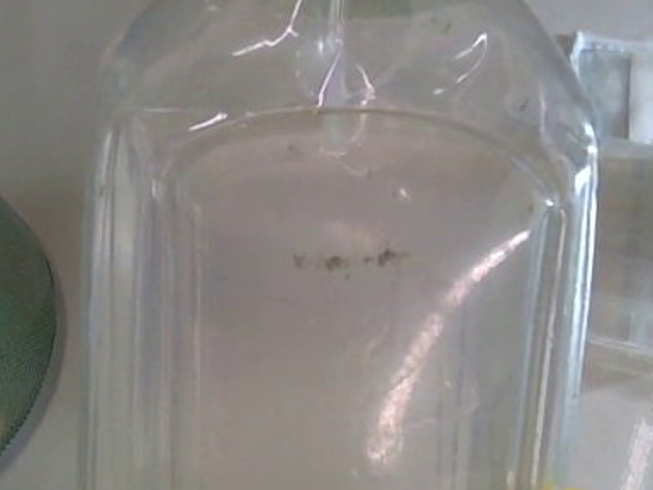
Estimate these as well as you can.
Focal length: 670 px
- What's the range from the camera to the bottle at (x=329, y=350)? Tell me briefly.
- About 7.7 cm.
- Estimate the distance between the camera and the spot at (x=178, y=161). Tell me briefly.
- Roughly 7.9 cm from the viewpoint.
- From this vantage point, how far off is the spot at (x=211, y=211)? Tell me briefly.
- Approximately 7.8 cm.
